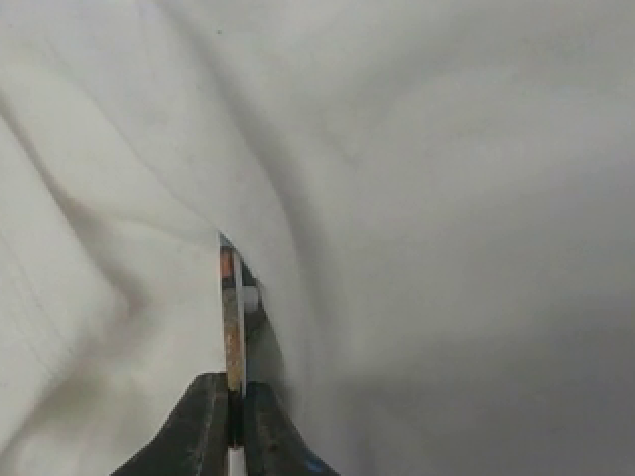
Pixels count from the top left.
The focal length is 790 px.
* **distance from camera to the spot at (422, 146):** 0.15 meters
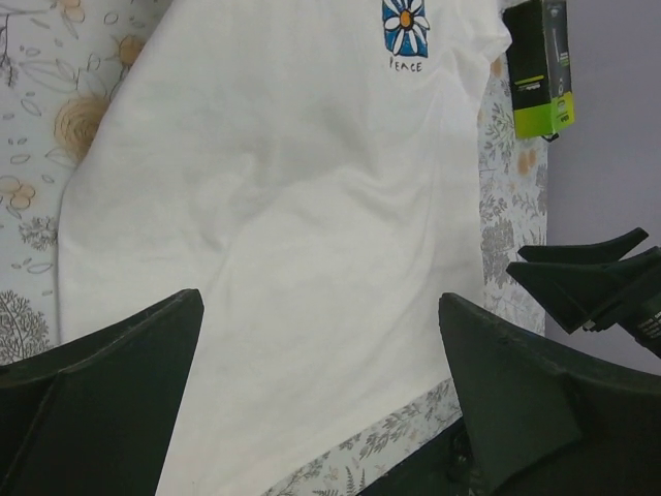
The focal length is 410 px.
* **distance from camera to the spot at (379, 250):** 0.40 meters
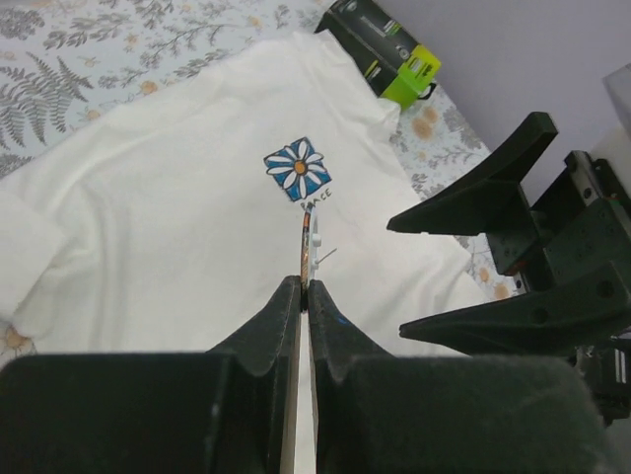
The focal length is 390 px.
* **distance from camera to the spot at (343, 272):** 0.48 meters
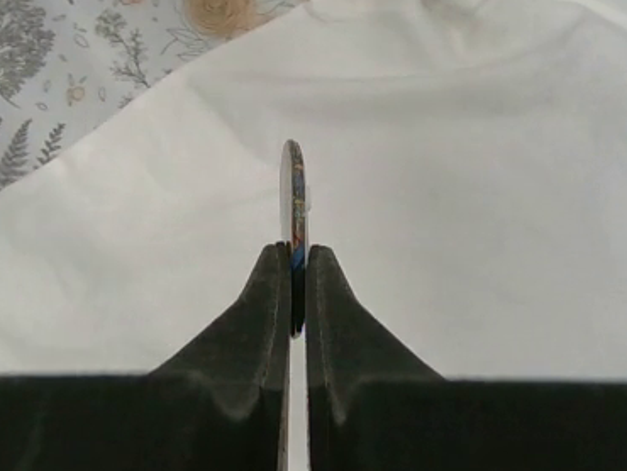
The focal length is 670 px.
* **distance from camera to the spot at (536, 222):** 0.33 meters
